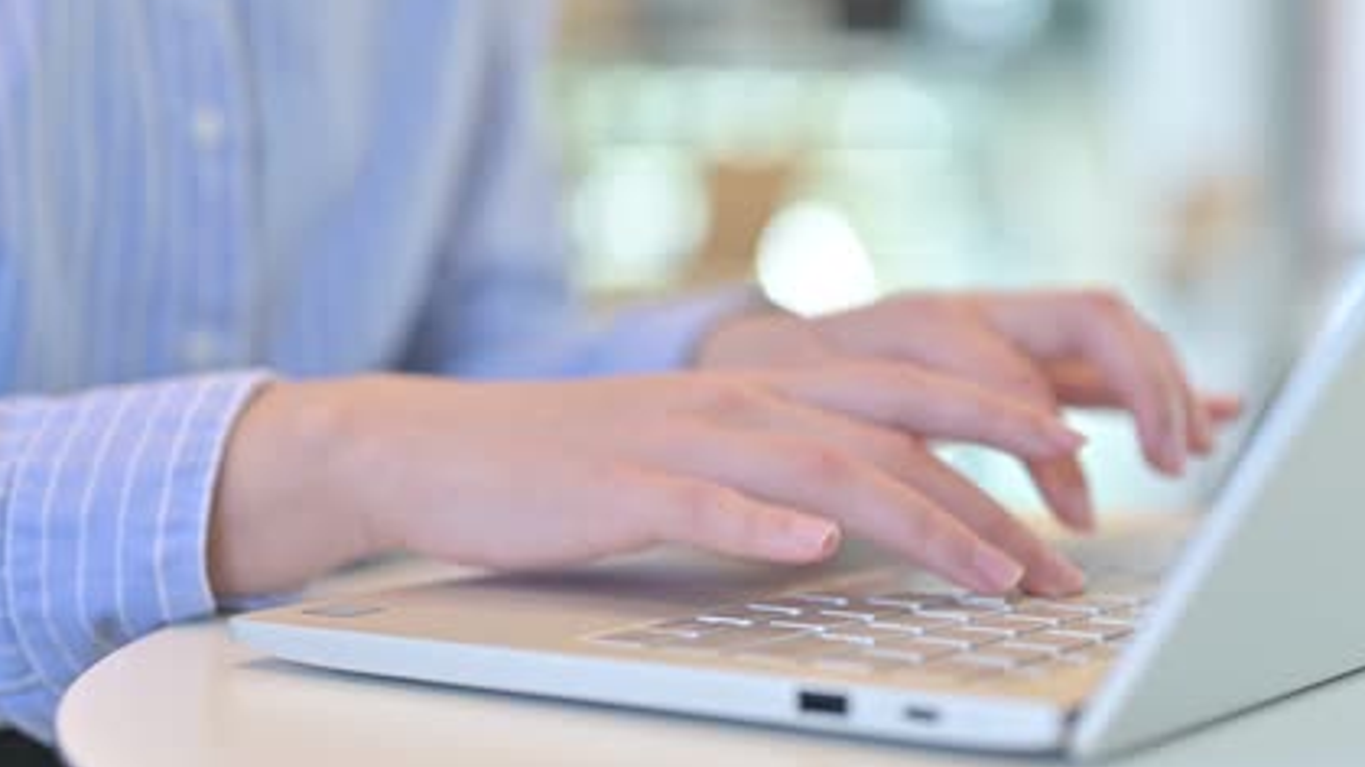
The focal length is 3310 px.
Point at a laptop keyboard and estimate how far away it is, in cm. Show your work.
Position in the image: (911, 628)
Opposite edges: (599, 641), (1145, 609)
Apparent span = √((1145 − 599)² + (641 − 609)²) = 547 px
Physical span ≈ 13.5 cm
Depth = focal length × physical span / apparent span = 3310 × 13.5 / 547 = 81.7 cm
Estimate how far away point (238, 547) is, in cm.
92.9
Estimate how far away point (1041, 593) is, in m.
0.879
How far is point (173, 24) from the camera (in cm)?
120.9
